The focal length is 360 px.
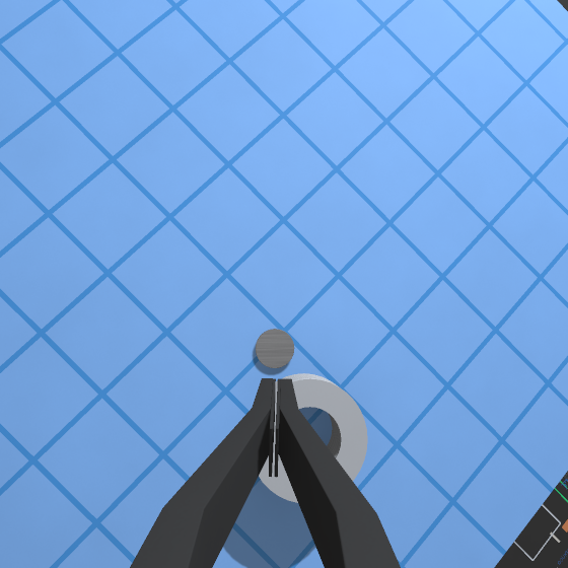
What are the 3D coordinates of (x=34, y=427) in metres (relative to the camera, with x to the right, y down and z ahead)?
(-0.126, 0.072, 0.184)

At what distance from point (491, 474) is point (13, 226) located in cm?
29.5

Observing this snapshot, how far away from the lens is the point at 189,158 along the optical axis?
0.206 meters

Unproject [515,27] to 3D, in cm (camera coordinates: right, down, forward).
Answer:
(15.1, -16.7, 23.8)

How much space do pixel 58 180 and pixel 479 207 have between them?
0.796ft

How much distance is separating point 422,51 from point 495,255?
13.5cm

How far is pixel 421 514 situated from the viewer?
201mm

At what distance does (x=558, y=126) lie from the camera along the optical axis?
23.5 cm

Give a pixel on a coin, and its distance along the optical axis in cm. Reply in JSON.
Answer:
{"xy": [275, 348], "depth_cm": 19.9}

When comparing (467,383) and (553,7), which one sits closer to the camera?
(467,383)

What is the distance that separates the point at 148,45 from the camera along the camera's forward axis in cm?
21.0

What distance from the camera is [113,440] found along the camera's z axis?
187 mm

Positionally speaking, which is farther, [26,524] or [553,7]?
[553,7]

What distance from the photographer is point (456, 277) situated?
0.217 m

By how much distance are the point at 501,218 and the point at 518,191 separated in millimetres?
22

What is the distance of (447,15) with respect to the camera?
0.767ft

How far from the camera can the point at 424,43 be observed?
9.05 inches

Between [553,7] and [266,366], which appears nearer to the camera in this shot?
[266,366]
